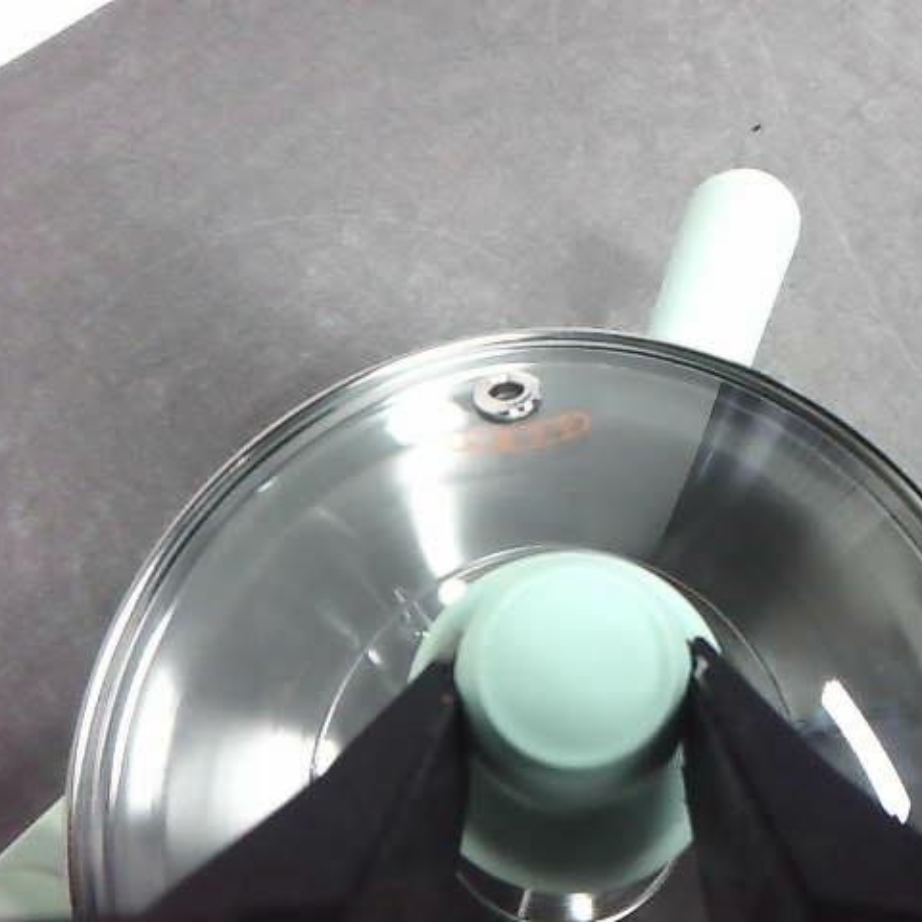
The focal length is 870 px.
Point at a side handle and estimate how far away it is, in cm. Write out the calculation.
Pixel: (728, 258)
Edges: (675, 244), (783, 278)
Size in the image = √((783 − 675)² + (278 − 244)²) = 113 px
Actual size ≈ 3.0 cm
Distance = focal length × actual size / size in the image = 870 × 3.0 / 113 = 23.1 cm
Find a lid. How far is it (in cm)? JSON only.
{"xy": [291, 577], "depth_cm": 16.8}
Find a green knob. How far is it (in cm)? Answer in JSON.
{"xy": [577, 675], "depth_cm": 10.6}
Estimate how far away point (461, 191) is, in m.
0.384
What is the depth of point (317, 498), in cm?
16.9
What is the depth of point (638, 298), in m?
0.363
